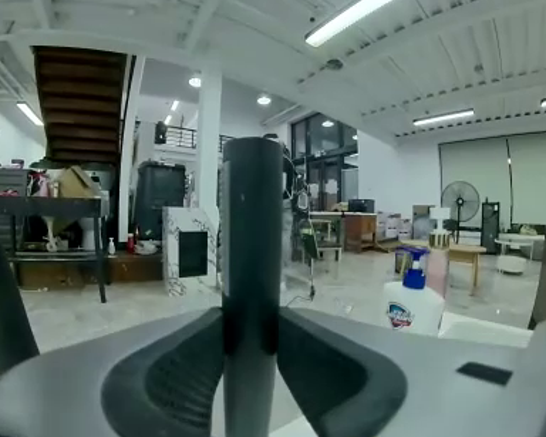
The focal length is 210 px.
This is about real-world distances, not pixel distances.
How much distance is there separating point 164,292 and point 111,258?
2.024 ft

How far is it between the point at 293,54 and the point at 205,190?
6.898 feet

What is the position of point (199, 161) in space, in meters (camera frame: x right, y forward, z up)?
(-0.793, 2.191, 0.623)

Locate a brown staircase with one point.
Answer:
(81, 107)

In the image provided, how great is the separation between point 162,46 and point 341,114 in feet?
10.784

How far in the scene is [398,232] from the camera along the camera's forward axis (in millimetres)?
4916

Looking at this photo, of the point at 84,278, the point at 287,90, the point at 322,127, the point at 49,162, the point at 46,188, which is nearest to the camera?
the point at 46,188

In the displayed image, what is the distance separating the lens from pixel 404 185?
17.139 ft

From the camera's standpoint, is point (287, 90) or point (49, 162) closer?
point (49, 162)

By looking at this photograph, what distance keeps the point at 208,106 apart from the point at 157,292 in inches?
81.69

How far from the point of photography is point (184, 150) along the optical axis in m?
7.350

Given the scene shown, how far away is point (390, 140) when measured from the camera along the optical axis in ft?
16.655

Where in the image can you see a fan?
(458, 195)

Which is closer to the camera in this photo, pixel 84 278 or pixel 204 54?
pixel 84 278

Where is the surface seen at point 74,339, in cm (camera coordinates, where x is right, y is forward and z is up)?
(-112.2, 84.4, -73.4)

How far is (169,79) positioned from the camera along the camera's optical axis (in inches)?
183.10

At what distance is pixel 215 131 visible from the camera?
7.477ft

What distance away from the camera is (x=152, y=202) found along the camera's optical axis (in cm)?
213.1

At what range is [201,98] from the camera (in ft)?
7.260
